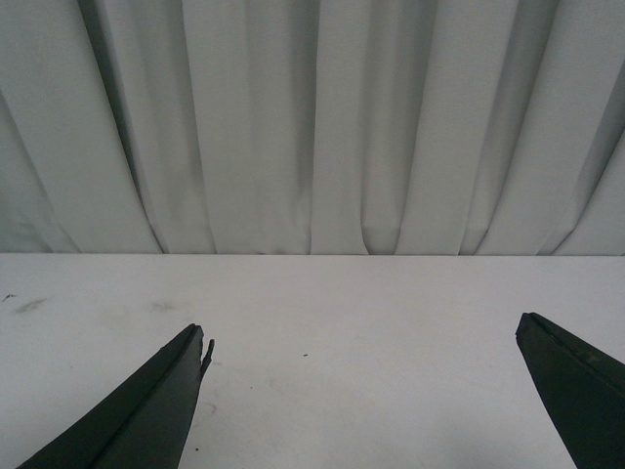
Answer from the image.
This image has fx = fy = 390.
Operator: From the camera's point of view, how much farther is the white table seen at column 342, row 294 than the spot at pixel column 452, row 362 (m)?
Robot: 0.105
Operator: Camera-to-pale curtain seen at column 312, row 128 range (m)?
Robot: 0.494
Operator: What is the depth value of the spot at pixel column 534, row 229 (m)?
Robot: 0.568
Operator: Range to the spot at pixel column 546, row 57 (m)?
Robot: 0.431
